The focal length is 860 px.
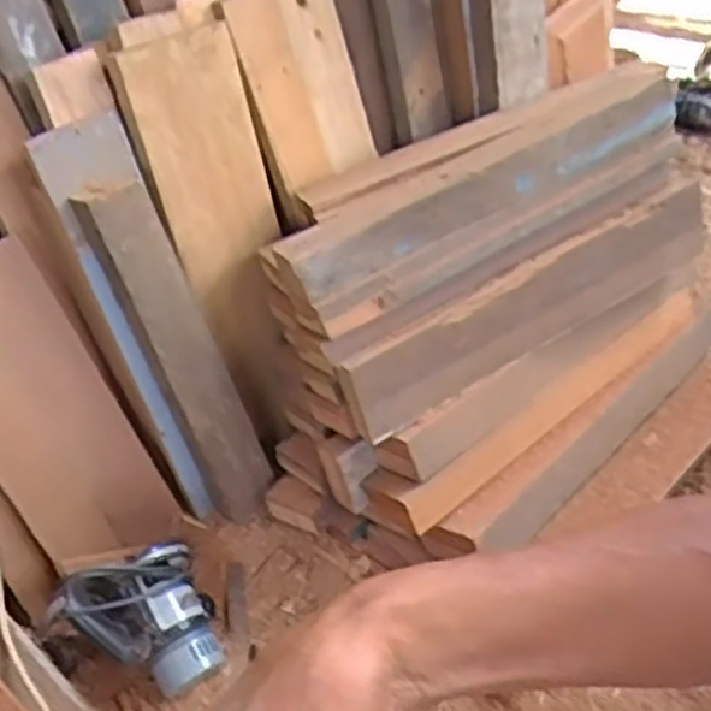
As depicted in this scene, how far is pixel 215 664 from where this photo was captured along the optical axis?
4.241 ft

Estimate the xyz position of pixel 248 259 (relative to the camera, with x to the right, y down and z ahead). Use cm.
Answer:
(-17.6, -15.8, 142.2)

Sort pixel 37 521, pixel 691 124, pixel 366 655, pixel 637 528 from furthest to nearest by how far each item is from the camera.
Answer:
pixel 691 124 > pixel 37 521 > pixel 637 528 > pixel 366 655

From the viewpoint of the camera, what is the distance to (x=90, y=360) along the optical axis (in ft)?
4.667

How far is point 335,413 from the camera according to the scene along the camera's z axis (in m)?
1.314

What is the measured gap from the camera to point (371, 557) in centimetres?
143.0

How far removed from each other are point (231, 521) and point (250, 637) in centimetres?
20.7

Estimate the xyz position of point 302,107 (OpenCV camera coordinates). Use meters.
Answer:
(-0.087, -0.407, 1.420)

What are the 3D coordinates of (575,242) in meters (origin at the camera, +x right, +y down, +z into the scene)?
(0.333, -0.171, 1.311)

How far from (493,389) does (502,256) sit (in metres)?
0.202

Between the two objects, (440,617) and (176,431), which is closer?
(440,617)

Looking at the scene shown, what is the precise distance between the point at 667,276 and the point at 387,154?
1.701 ft

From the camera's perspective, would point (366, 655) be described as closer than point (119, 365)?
Yes

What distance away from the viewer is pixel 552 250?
1298 millimetres

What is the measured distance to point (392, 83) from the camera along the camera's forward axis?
1456 mm

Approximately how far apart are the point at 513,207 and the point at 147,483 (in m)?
0.777

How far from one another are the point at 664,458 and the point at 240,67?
930mm

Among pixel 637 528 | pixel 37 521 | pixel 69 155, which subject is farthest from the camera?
pixel 37 521

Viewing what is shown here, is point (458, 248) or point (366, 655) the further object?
point (458, 248)

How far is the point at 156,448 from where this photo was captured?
149.0cm

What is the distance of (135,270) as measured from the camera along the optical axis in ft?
4.137

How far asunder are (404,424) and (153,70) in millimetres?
622

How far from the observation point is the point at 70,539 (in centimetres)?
142.2
